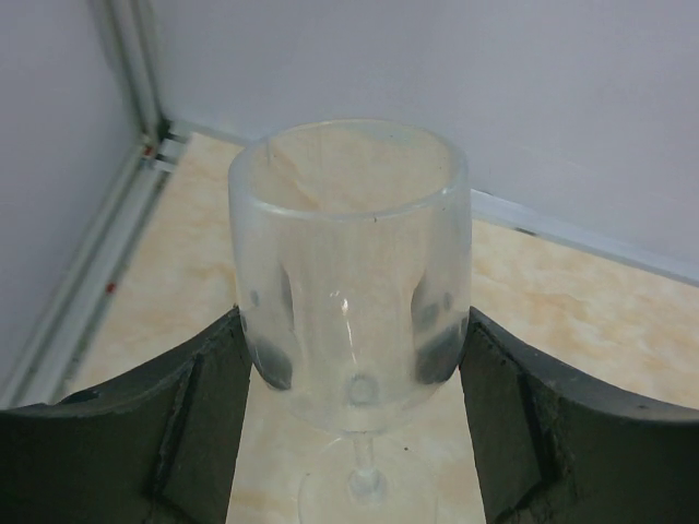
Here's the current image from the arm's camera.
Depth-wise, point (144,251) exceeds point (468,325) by 25.9 centimeters.
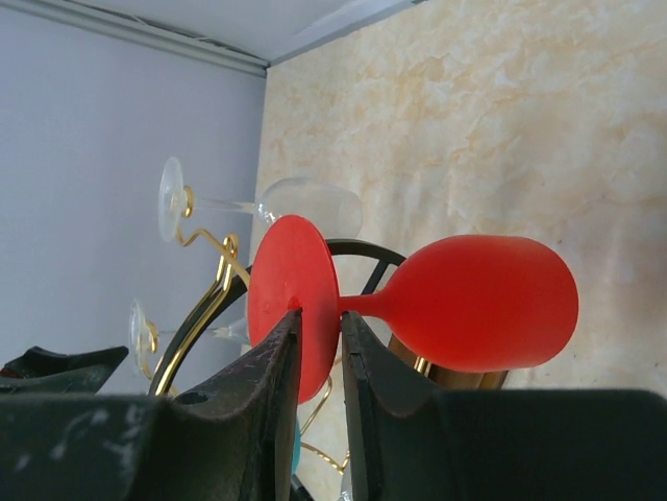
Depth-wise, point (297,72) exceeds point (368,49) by 16.2 centimeters.
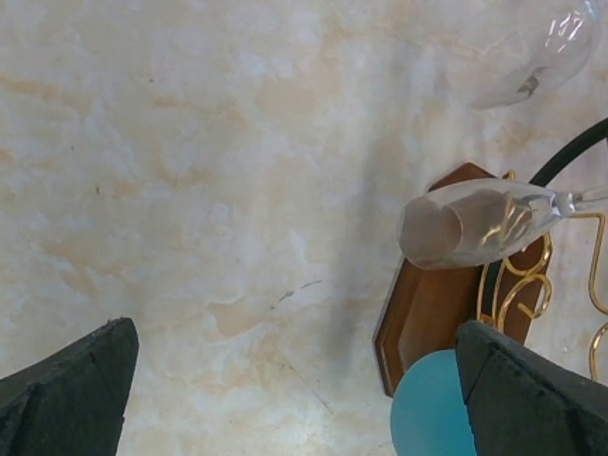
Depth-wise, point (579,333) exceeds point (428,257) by 15.4 centimeters.
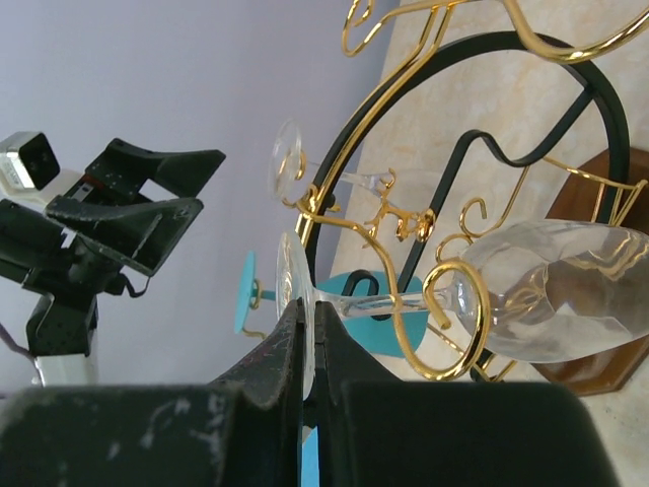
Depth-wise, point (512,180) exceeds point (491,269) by 28.0 centimeters.
